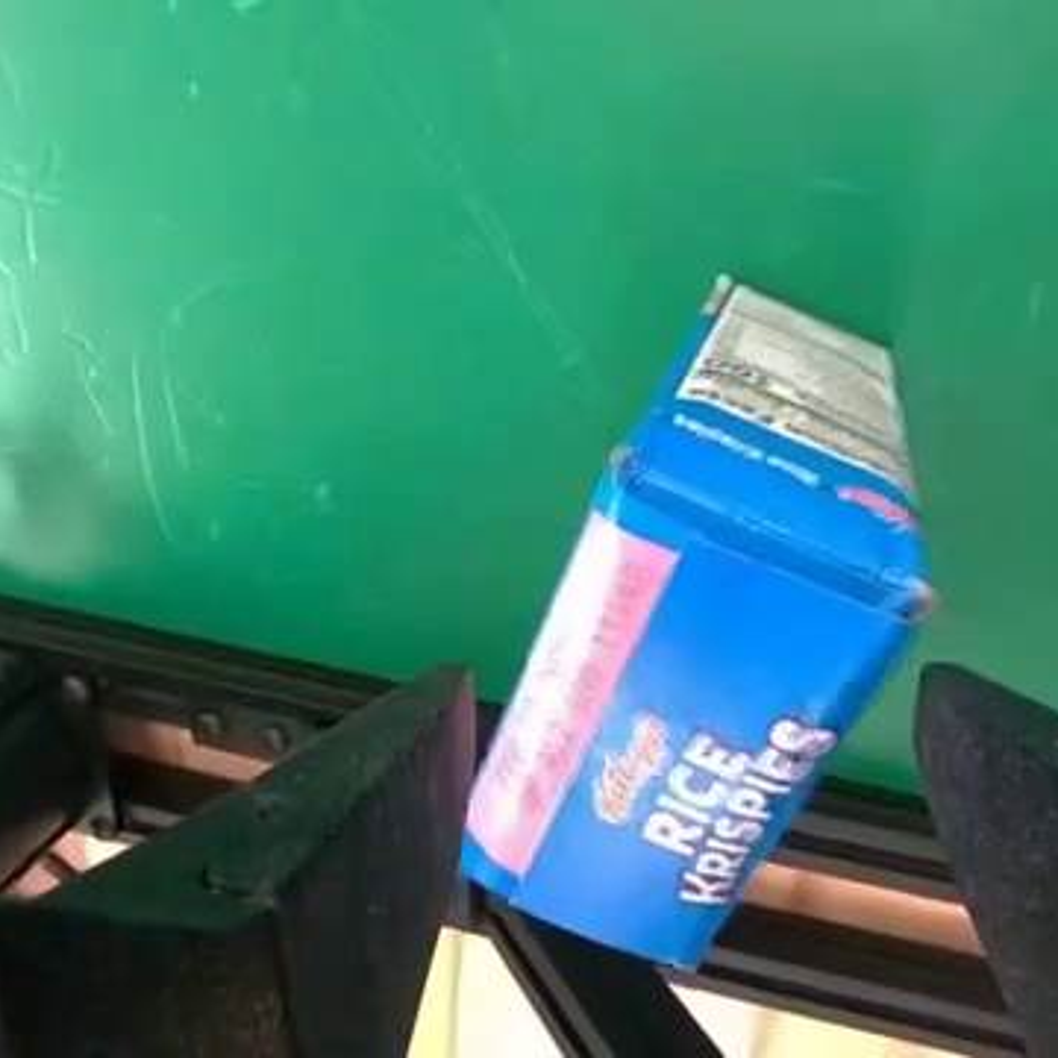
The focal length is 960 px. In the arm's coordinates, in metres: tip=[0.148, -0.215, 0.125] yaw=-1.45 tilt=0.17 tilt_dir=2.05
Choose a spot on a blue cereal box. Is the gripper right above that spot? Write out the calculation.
Blue cereal box: pixel (736, 606)
Spot straight below the gripper: (698, 704)
Error right in the image ≈ 0.004 m
Error up in the image ≈ 0.015 m
Image right, in the arm's axes = (cos(yaw), sin(yaw)) = (cos(-1.45), sin(-1.45)) = (0.121, -0.993)
Image up, in the arm's axes = (-sin(yaw), cos(yaw)) = (0.993, 0.121)
Move = error right × image right + error up × image up = 0.004 × (0.121, -0.993) + 0.015 × (0.993, 0.121) = (0.015, -0.002) m
Goal = tip + move = (0.148, -0.215) + (0.015, -0.002) = (0.163, -0.217) m
Length of the move = √(0.015² + (-0.002)²) = 0.015 m
Lined up (within 0.02 m)? 0.015 < 0.02, so yes
